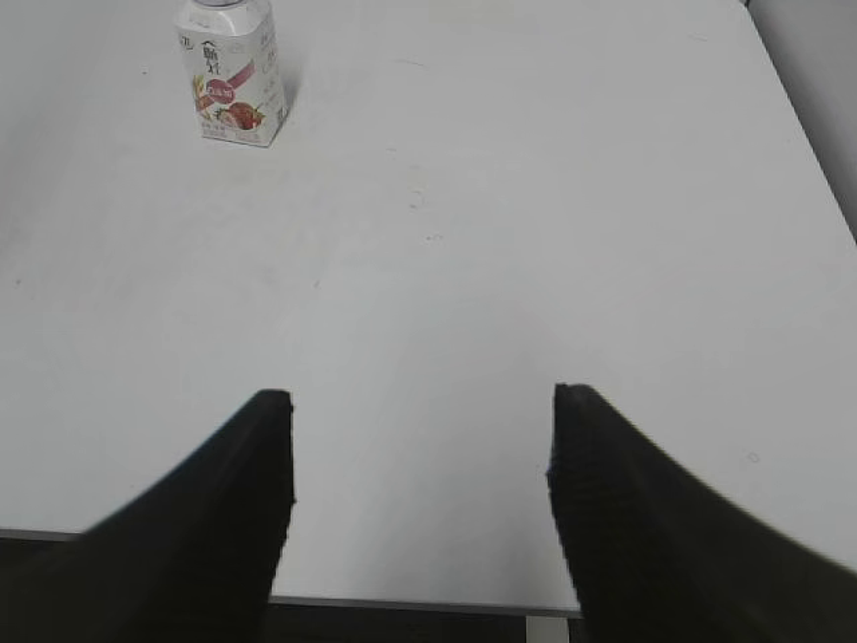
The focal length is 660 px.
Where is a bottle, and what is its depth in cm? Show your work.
Pixel: (232, 81)
Opposite edges: (191, 79), (279, 64)
Size in the image = sqrt((279 - 191)^2 + (79 - 64)^2) = 89 px
Real size ≈ 6.1 cm
Distance from the camera = focal length * real size / size in the image = 660 * 6.1 / 89 = 45.2 cm
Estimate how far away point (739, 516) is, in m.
0.079
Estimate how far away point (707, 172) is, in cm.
51.8
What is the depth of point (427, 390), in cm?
39.0
